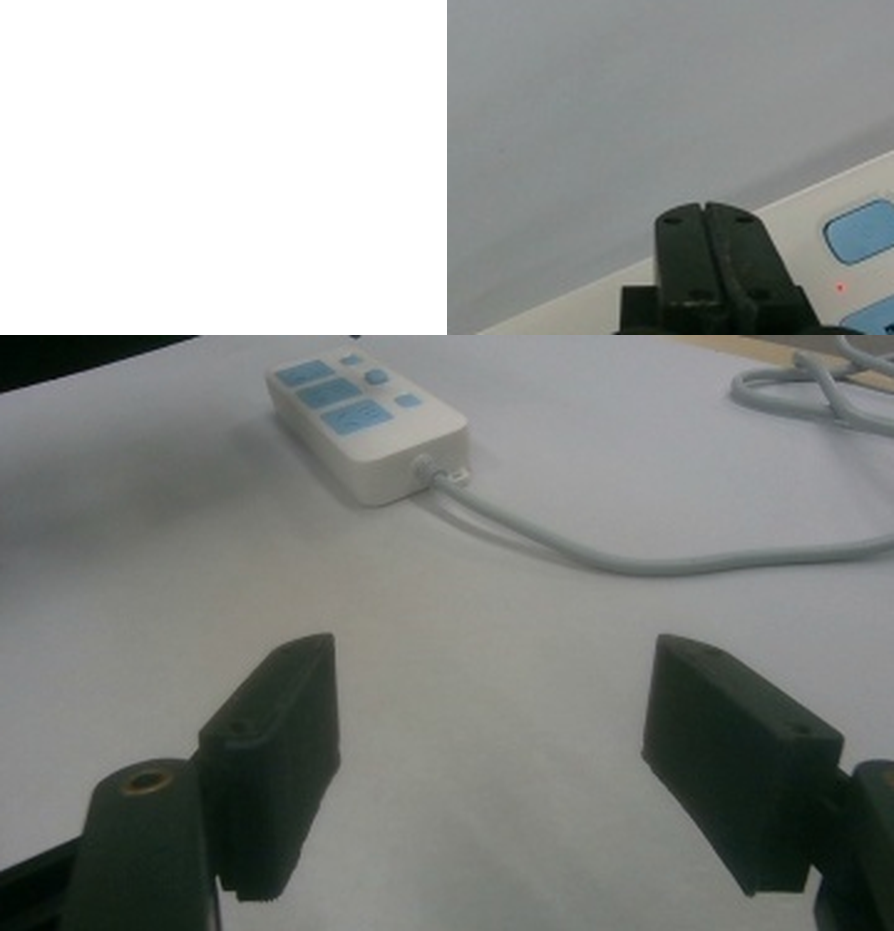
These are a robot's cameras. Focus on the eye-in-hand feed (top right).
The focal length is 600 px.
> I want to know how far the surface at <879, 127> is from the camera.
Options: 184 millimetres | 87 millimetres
184 millimetres
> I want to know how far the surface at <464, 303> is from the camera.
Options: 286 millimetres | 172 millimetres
172 millimetres
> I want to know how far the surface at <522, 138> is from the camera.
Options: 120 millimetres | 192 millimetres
192 millimetres
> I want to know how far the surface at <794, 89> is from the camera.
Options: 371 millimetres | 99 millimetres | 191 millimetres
191 millimetres
